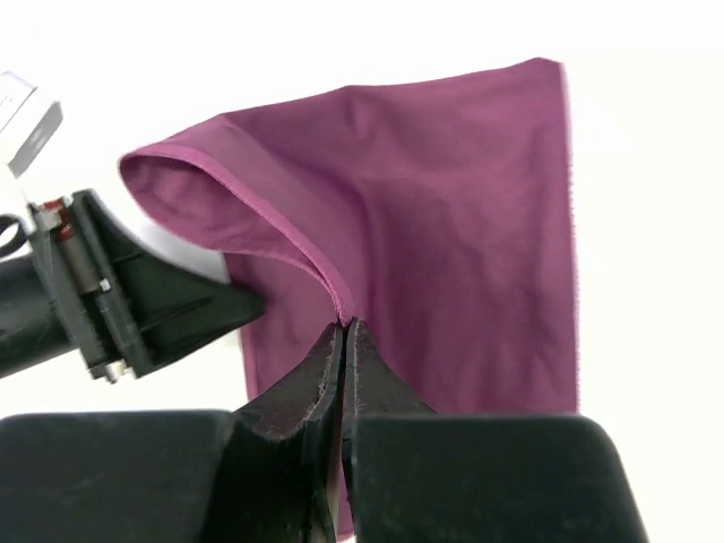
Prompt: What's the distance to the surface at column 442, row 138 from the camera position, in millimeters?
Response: 256

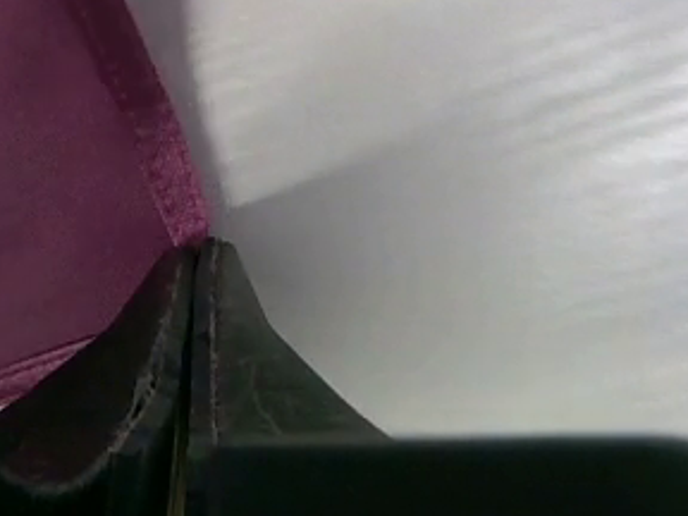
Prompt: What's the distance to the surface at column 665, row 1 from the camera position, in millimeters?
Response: 137

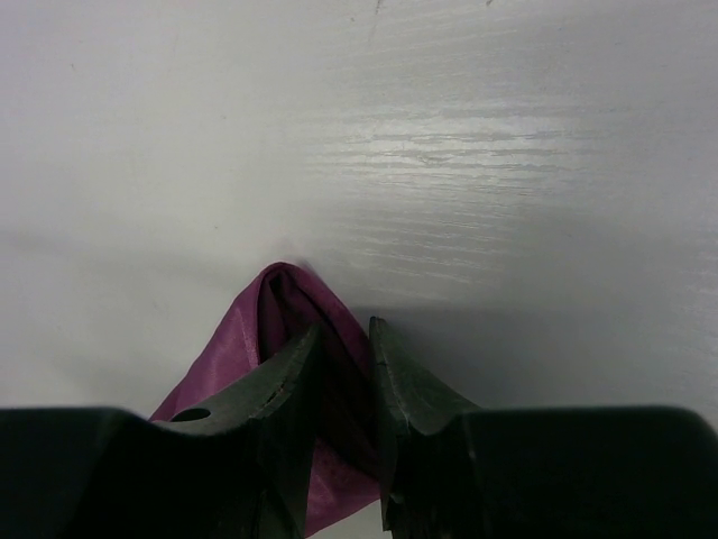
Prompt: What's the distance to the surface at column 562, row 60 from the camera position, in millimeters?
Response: 100

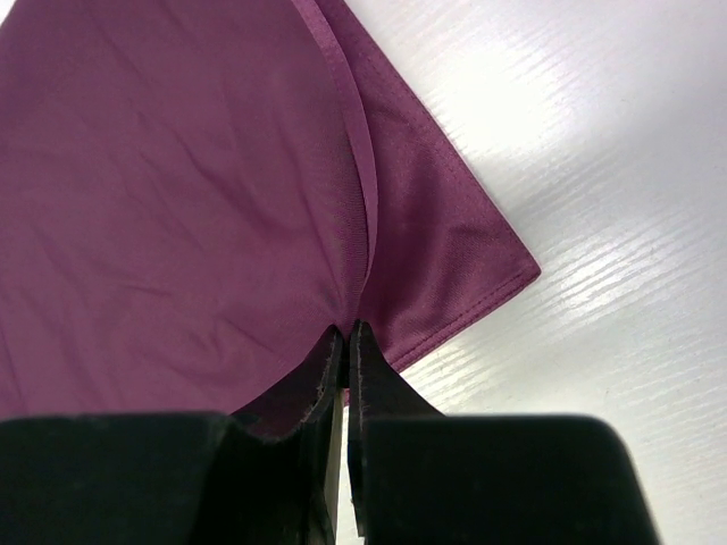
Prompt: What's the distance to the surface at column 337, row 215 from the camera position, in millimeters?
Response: 204

